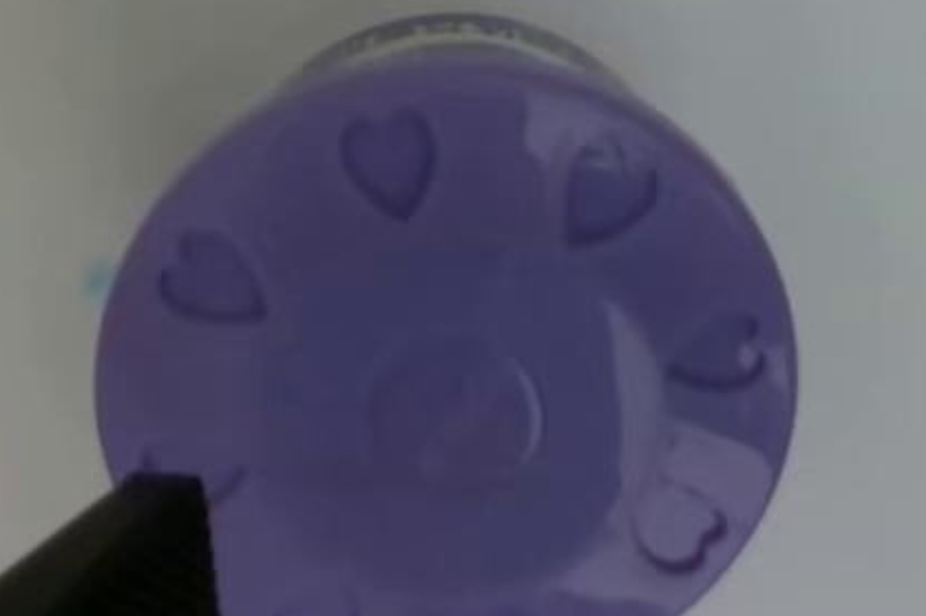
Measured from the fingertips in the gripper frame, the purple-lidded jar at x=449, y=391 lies 1.8cm left, 0.6cm up and 1.3cm forward.
